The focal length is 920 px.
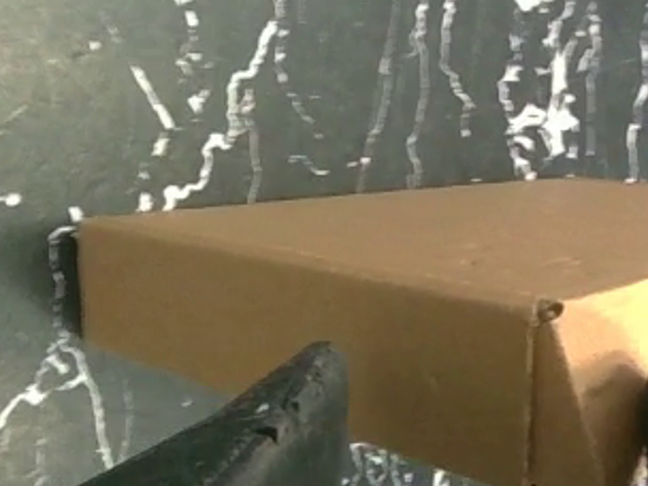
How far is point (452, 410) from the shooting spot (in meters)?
0.14

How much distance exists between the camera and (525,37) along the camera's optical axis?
0.33 metres

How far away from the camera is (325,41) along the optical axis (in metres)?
0.27

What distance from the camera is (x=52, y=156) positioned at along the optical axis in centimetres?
22.2

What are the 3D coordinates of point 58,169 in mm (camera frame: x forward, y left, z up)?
(223, 58, 16)

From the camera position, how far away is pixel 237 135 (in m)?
0.25

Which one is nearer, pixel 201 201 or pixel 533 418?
pixel 533 418

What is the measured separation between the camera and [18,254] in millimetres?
220

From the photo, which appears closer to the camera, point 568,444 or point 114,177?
point 568,444

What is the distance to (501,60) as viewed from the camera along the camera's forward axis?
323 millimetres

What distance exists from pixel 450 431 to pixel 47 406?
0.392ft

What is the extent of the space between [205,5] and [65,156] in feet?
0.17

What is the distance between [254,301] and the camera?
176 mm

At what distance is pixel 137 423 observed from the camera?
0.802 feet

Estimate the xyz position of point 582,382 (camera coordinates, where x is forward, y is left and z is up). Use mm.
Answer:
(127, -37, -20)

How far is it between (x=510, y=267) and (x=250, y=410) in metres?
0.06

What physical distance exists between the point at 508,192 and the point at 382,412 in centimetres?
14.0

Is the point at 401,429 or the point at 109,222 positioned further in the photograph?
the point at 109,222

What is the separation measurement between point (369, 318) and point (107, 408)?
0.11m

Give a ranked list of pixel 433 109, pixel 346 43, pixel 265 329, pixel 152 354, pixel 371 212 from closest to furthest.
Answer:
pixel 265 329 → pixel 152 354 → pixel 371 212 → pixel 346 43 → pixel 433 109

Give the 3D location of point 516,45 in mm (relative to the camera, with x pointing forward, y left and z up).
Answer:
(329, -70, 72)

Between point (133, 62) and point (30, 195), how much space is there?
39 mm

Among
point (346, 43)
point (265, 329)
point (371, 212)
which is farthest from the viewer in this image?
point (346, 43)
